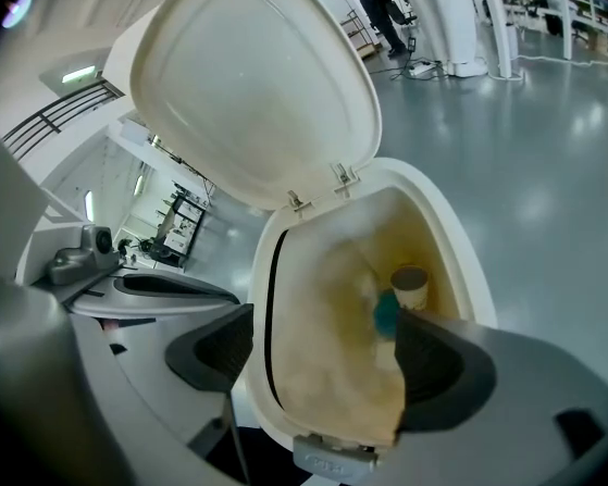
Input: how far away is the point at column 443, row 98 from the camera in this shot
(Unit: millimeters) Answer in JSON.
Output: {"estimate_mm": 401}
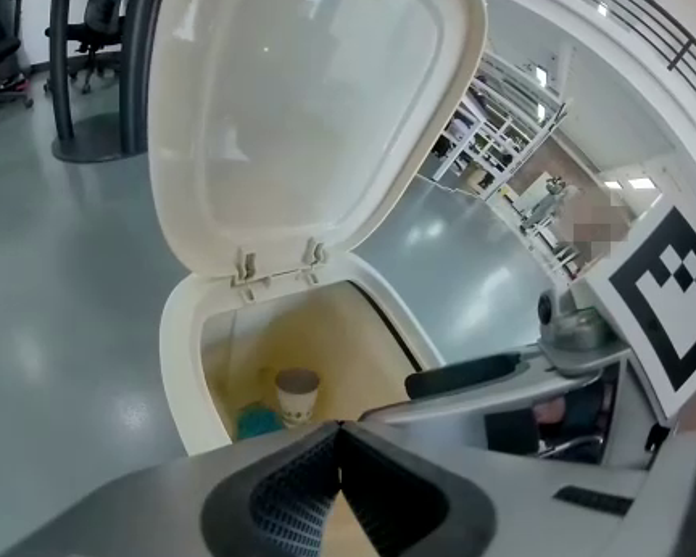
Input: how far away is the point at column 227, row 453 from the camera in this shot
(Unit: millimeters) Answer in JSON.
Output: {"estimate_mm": 65}
